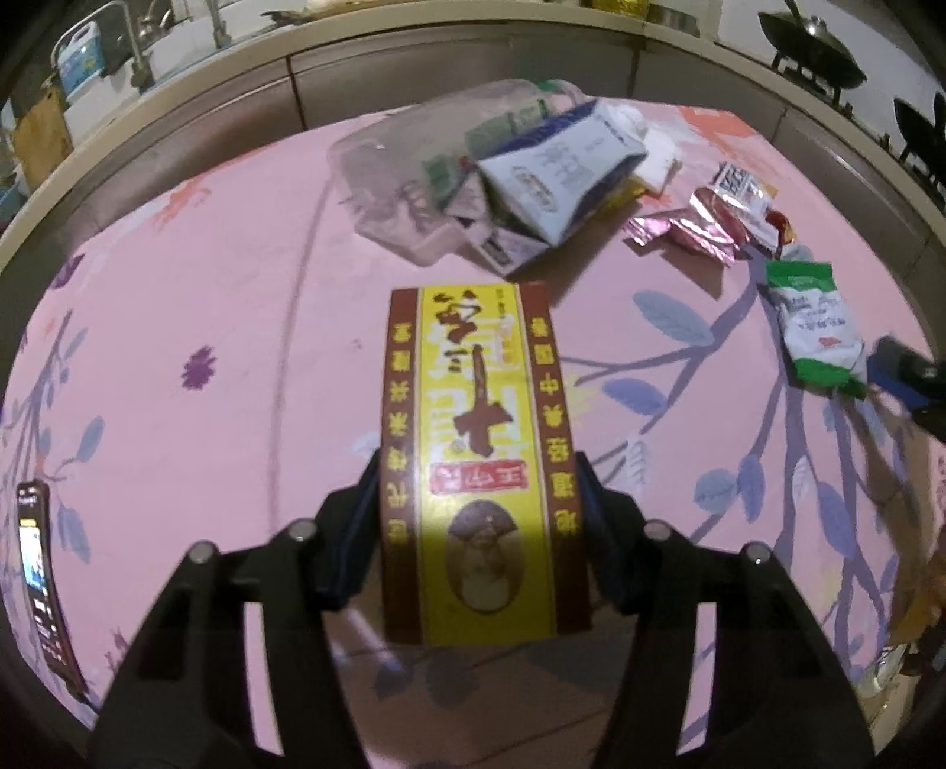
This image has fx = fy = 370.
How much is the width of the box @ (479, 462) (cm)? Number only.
5.6
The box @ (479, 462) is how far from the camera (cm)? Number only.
10.1
